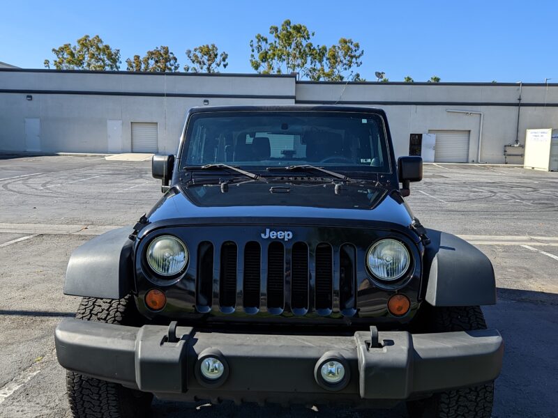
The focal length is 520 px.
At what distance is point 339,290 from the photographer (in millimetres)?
2520

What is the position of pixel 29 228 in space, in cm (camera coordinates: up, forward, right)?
(-33, 904, -434)

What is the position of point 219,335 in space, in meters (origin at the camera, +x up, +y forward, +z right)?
(-0.58, 2.39, -0.27)

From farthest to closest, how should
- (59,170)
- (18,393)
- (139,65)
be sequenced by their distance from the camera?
(139,65)
(59,170)
(18,393)

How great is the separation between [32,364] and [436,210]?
33.0 ft

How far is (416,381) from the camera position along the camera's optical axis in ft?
7.38

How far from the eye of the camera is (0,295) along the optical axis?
17.4 ft

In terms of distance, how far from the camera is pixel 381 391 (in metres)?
2.20

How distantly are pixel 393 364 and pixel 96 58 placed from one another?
7266 cm

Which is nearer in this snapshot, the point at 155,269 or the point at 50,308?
the point at 155,269

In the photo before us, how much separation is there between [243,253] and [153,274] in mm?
470

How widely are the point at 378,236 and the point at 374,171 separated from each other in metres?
1.38

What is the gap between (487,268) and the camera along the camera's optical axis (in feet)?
8.55

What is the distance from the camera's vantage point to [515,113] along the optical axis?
109 ft

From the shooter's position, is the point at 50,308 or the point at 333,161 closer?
the point at 333,161

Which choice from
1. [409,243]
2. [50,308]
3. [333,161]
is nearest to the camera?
[409,243]

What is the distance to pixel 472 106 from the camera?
33281mm

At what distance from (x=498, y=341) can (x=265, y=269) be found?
114cm

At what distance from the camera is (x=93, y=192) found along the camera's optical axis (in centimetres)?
1435

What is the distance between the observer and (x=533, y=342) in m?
4.36

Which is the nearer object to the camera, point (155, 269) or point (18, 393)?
point (155, 269)

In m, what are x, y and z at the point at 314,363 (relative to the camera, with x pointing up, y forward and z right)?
(-0.66, 2.23, 0.15)

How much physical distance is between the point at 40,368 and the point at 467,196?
13.8 metres
